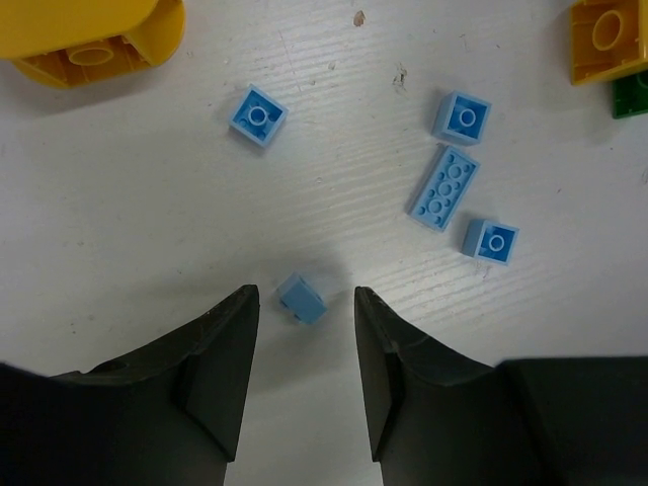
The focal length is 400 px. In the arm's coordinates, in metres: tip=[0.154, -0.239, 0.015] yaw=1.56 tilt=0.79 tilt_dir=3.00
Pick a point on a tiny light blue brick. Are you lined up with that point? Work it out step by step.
Tiny light blue brick: pixel (462, 115)
Going straight down, the gripper lands at: (310, 291)
Offset right in the image ≈ 0.059 m
Offset up in the image ≈ 0.067 m
Image right, in the arm's axes = (cos(yaw), sin(yaw)) = (cos(1.56), sin(1.56)) = (0.011, 1.000)
Image up, in the arm's axes = (-sin(yaw), cos(yaw)) = (-1.000, 0.011)
Move = offset right × image right + offset up × image up = 0.059 × (0.011, 1.000) + 0.067 × (-1.000, 0.011) = (-0.066, 0.060) m
Target = tip + move = (0.154, -0.239) + (-0.066, 0.060) = (0.088, -0.179) m
Length of the move = √((-0.066)² + 0.060²) = 0.089 m
Lined up (within 0.02 m)? 0.089 ≥ 0.02, so no
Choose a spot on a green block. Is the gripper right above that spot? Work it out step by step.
Green block: pixel (629, 90)
Going straight down, the gripper lands at: (310, 291)
Offset right in the image ≈ 0.132 m
Offset up in the image ≈ 0.078 m
Image right, in the arm's axes = (cos(yaw), sin(yaw)) = (cos(1.56), sin(1.56)) = (0.011, 1.000)
Image up, in the arm's axes = (-sin(yaw), cos(yaw)) = (-1.000, 0.011)
Move = offset right × image right + offset up × image up = 0.132 × (0.011, 1.000) + 0.078 × (-1.000, 0.011) = (-0.077, 0.133) m
Target = tip + move = (0.154, -0.239) + (-0.077, 0.133) = (0.077, -0.106) m
Length of the move = √((-0.077)² + 0.133²) = 0.154 m
Lined up (within 0.02 m)? 0.154 ≥ 0.02, so no
